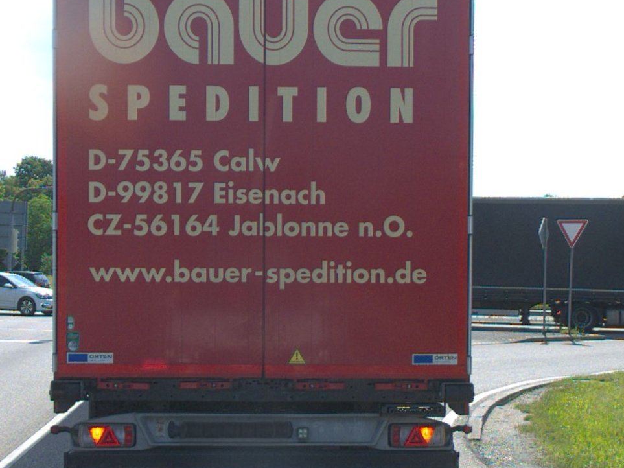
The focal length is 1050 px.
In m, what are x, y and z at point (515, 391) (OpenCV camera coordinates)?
(2.82, 2.08, 14.57)

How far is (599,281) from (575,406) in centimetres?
1937

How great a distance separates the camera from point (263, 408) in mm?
9160

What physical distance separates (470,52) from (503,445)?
202 inches

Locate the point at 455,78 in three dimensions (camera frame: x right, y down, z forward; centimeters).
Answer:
(86, -89, 641)

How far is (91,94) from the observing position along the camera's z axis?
20.4ft

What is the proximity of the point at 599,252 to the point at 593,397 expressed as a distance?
1834 centimetres

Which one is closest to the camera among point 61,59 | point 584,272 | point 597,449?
point 61,59

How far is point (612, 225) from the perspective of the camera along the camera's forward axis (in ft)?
96.1

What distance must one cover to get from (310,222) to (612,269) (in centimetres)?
2439

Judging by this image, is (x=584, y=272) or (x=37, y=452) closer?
(x=37, y=452)

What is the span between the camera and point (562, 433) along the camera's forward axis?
1107 centimetres

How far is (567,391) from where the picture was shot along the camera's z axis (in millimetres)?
15299

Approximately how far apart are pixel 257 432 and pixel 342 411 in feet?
6.85

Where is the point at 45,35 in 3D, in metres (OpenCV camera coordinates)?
(-1.54, -1.09, 6.03)

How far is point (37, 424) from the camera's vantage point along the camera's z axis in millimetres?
10731

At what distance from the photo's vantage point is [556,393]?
49.5 ft

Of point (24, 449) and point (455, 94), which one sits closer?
point (455, 94)

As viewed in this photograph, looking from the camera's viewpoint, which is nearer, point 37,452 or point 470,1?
point 470,1

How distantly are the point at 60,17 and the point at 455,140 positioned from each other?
244cm

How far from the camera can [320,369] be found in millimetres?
6281

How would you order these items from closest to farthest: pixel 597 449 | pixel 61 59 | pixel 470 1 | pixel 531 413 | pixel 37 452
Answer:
1. pixel 61 59
2. pixel 470 1
3. pixel 37 452
4. pixel 597 449
5. pixel 531 413

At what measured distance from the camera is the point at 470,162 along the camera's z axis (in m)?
6.39
